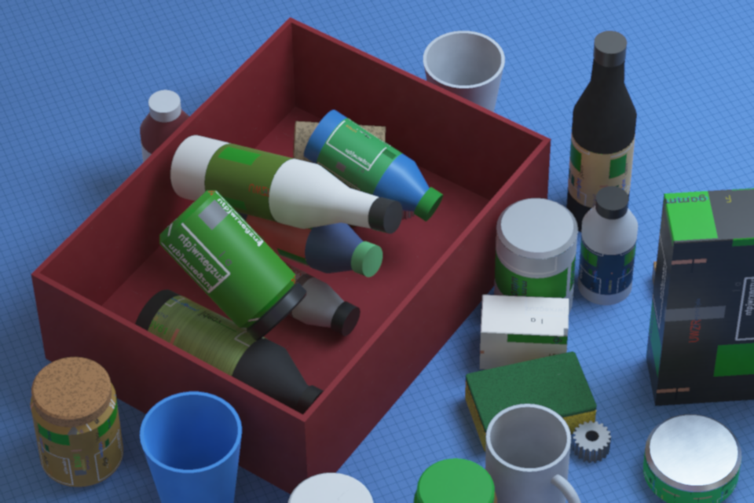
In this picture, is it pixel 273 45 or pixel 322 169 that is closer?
pixel 322 169

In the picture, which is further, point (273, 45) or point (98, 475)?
point (273, 45)

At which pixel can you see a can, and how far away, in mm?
(536, 251), 2288 mm

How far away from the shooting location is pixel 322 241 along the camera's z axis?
2.312 m

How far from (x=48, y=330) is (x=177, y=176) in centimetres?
18.6

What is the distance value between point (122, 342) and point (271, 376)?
0.136 meters

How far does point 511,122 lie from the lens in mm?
2382

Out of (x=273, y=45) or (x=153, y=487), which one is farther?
(x=273, y=45)

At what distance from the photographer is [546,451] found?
2205 mm

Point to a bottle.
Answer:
[608,248]

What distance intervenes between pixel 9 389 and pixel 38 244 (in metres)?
0.179

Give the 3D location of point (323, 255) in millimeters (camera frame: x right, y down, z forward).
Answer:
(-49, 4, 2313)

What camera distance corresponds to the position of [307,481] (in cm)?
211.3

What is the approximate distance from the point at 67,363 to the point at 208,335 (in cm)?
13.2

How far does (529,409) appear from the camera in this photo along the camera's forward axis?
217.0 cm

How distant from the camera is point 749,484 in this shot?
2.249m

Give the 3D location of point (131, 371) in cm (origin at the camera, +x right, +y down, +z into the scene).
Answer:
(-22.0, 10.8, 227.1)

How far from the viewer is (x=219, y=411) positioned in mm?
2188

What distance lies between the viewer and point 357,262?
2300mm
